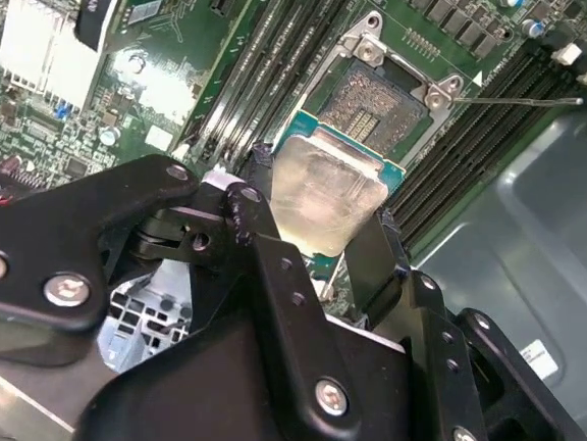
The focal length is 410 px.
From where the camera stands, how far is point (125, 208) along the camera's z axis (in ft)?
0.273

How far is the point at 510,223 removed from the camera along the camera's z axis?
22.7 centimetres

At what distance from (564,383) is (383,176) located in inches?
4.50

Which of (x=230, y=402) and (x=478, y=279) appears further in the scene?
(x=478, y=279)

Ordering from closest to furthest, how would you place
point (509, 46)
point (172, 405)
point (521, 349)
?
point (172, 405) < point (521, 349) < point (509, 46)

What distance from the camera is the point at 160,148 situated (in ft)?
0.781

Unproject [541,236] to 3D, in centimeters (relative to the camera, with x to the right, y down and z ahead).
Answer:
(12.7, 0.8, 20.6)

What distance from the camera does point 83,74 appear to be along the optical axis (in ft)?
0.677

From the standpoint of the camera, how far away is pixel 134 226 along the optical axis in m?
0.089

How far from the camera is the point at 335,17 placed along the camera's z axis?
0.654ft

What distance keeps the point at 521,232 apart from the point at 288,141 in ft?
0.500

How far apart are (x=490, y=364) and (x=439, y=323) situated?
0.059ft

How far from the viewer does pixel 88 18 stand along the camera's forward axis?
0.454 feet

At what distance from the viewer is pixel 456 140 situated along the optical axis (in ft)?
0.767

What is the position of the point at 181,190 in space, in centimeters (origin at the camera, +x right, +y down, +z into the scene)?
(-2.8, -0.7, 10.0)

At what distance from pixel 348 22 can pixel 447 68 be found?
59mm

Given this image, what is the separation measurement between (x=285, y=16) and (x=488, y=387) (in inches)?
7.08

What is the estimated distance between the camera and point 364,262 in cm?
14.2

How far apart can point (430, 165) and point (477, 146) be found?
28mm

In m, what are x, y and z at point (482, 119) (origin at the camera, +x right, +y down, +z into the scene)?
(0.106, -0.056, 0.226)

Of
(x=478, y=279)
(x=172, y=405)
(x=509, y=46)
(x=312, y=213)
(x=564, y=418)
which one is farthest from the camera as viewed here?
(x=478, y=279)

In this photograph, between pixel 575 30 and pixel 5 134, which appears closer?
pixel 575 30

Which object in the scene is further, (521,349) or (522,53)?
(522,53)
